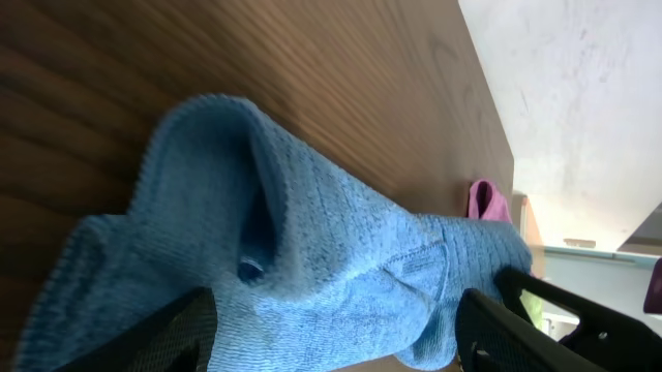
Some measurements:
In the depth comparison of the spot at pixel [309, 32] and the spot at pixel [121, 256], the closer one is the spot at pixel [121, 256].
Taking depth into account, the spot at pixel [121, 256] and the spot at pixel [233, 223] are 34 mm apart.
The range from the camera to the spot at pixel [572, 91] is 563 mm.
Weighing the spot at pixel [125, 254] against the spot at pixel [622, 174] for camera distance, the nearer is the spot at pixel [125, 254].
